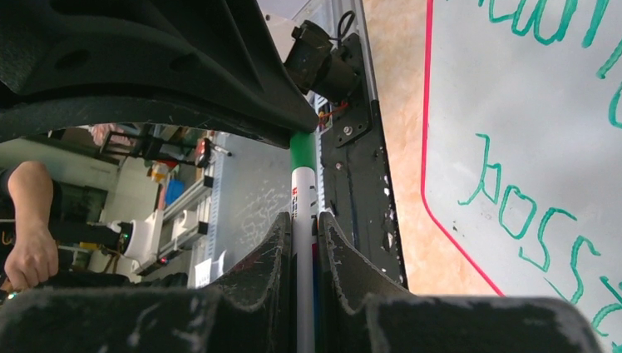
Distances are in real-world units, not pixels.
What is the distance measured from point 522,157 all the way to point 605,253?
0.065 metres

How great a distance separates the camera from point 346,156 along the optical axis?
1.720ft

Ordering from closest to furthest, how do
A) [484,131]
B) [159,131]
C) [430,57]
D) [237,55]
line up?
[237,55], [484,131], [430,57], [159,131]

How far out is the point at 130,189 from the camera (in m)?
4.456

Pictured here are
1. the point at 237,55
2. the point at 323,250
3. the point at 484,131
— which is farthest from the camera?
the point at 484,131

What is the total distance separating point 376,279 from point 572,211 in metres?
0.170

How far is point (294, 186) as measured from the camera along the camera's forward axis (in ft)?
0.493

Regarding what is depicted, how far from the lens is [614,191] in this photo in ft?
0.536

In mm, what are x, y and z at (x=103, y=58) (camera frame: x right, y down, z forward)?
(-50, -28, 86)

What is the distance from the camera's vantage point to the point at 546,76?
0.578ft

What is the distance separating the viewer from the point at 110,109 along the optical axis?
0.364 feet

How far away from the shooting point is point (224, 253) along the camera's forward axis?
72.6cm

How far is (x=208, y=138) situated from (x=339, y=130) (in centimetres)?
54.2

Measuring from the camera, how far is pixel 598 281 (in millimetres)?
190

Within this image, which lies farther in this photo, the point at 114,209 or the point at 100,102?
the point at 114,209

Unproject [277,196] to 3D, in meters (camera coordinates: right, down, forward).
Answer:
(-0.059, 0.034, 0.639)

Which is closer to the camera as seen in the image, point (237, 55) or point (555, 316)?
point (555, 316)

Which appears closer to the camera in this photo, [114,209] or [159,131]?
[159,131]

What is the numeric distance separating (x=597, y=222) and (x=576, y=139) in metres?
0.044

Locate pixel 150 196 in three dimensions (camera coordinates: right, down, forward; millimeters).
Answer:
(-1909, 230, 4296)

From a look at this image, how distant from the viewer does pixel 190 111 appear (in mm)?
129

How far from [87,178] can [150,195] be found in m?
1.206

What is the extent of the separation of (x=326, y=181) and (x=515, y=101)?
355 millimetres
